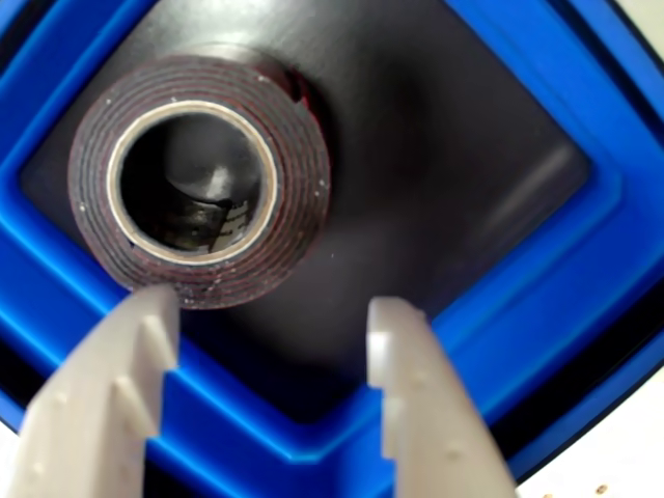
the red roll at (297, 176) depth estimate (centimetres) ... 11.3
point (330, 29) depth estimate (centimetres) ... 12.9
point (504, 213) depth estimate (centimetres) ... 14.3
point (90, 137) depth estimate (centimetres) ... 11.0
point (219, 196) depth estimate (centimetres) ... 14.5
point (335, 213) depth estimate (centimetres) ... 14.7
